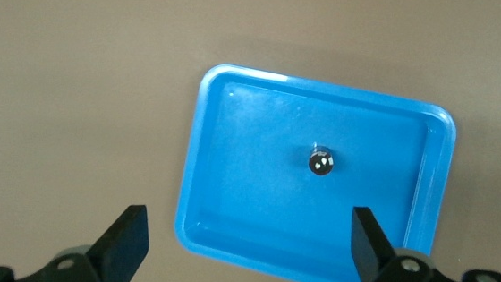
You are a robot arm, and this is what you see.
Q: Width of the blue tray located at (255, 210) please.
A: 13.1 inches
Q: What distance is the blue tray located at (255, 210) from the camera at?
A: 19.3 inches
